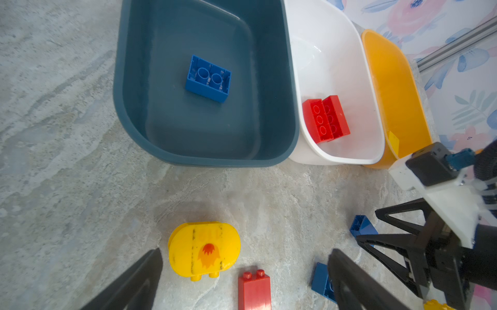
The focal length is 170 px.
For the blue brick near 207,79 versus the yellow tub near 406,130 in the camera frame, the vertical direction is up.
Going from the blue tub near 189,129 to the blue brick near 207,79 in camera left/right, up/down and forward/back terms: 0.8 in right, 2.2 in up and 0.1 in forward.
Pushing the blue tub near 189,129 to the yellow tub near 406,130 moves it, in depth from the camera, farther
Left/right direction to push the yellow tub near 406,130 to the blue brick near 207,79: left.
